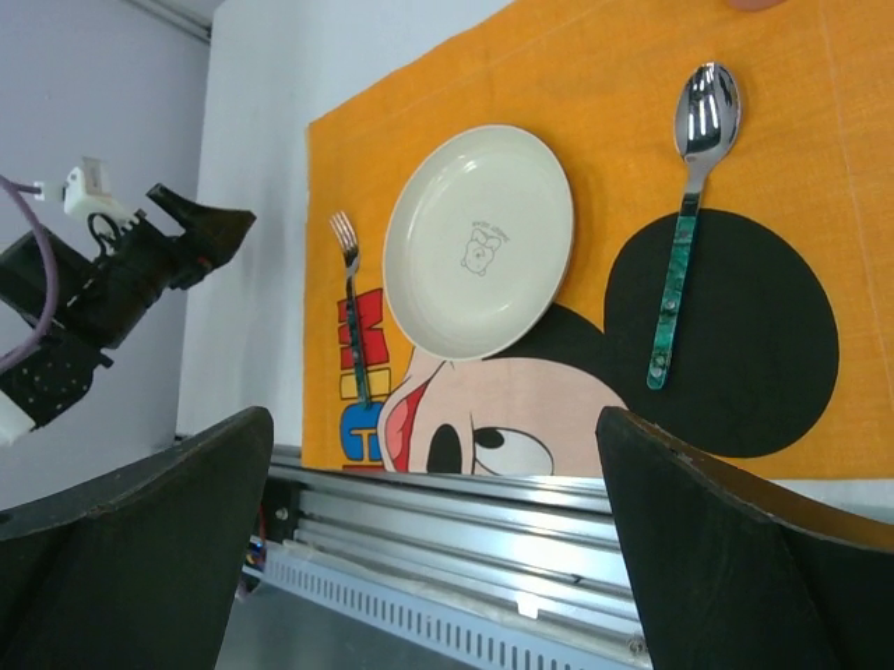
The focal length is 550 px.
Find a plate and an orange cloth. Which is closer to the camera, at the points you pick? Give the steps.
Plate: pixel (479, 236), depth ≈ 47.3 cm
Orange cloth: pixel (588, 76), depth ≈ 42.4 cm
Compare the depths: 42.4 < 47.3
Closer: orange cloth
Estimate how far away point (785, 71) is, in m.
0.33
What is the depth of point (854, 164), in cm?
30.5
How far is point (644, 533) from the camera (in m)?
0.12
